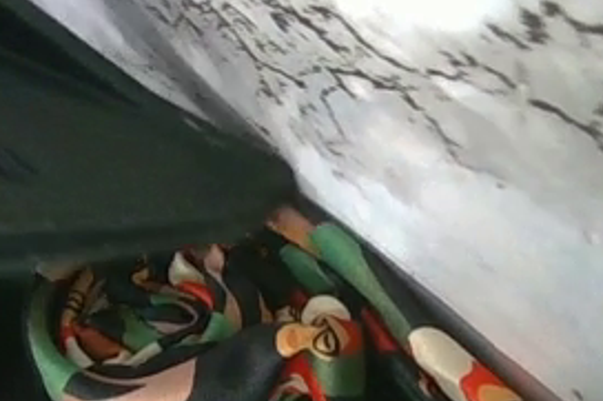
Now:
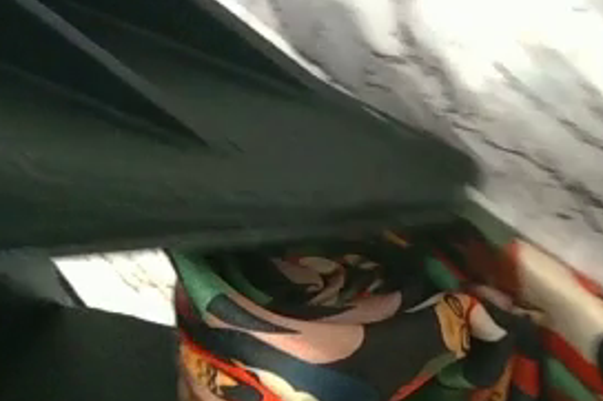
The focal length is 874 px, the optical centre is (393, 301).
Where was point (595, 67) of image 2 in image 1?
out of view
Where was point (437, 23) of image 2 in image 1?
out of view
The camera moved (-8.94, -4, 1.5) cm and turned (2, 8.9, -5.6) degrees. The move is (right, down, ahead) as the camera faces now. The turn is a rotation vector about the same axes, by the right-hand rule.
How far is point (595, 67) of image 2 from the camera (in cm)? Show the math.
Same point in image 1: out of view, so can't triangulate
Estimated depth ≈ 10.9 cm
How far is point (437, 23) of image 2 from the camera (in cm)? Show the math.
Same point in image 1: out of view, so can't triangulate
Estimated depth ≈ 12.8 cm
